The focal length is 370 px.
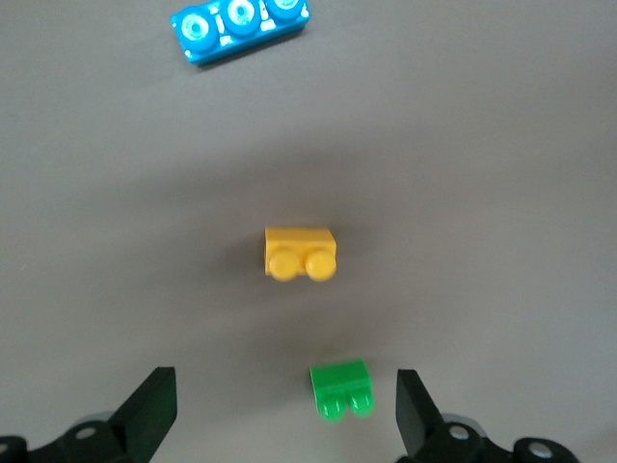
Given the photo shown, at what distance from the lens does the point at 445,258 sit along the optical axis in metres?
0.397

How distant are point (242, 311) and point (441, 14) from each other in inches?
12.82

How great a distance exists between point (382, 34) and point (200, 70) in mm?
154

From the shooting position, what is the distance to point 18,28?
271 mm

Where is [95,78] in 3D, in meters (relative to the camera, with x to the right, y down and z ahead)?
(-0.168, -0.122, 0.289)

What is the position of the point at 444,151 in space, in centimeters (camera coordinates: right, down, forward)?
(12.7, -8.0, 35.6)

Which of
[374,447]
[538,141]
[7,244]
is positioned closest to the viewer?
[7,244]

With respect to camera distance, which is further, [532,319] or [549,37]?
[532,319]

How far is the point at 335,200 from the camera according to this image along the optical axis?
0.355m

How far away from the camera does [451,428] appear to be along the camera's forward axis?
10.6 centimetres

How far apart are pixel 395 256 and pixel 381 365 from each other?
0.138 metres

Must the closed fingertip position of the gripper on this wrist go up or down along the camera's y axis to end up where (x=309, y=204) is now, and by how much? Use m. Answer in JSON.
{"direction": "up", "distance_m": 0.091}

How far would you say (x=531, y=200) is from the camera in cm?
38.9

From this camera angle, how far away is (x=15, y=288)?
336mm

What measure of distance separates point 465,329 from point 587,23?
324 mm

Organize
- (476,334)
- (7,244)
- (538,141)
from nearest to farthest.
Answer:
(7,244) < (538,141) < (476,334)

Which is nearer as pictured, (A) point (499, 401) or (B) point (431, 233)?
(B) point (431, 233)

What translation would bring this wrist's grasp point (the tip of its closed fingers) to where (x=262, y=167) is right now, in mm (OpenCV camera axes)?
(-33, -123, 169)

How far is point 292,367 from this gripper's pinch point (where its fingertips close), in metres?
0.266

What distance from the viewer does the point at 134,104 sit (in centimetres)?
30.0

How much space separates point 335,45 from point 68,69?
8.26 inches

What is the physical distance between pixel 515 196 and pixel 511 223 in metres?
0.030

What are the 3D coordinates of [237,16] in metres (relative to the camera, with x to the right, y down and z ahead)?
(-0.050, -0.147, 0.249)

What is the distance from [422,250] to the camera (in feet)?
1.278

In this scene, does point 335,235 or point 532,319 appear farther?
point 532,319

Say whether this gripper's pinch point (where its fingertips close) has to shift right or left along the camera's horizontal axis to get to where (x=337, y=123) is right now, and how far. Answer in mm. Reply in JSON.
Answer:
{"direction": "right", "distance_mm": 34}

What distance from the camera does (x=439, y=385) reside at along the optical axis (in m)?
0.461
